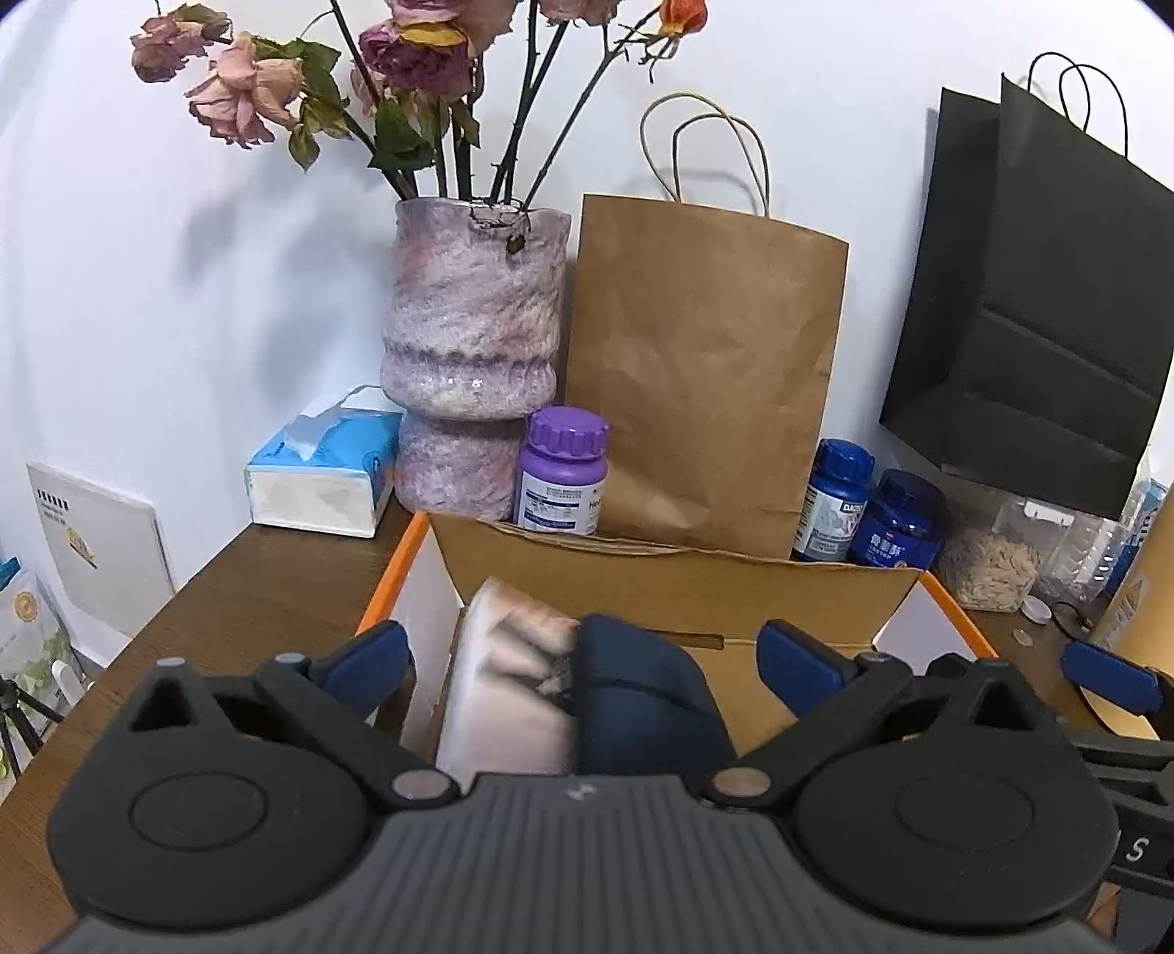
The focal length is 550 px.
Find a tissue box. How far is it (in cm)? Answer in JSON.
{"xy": [336, 492], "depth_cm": 35.9}
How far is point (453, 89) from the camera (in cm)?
22.8
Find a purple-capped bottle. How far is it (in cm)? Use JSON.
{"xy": [560, 465], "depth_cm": 36.7}
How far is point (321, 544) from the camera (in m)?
0.363
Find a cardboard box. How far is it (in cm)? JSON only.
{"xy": [711, 604], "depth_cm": 32.1}
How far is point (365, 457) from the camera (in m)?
0.371
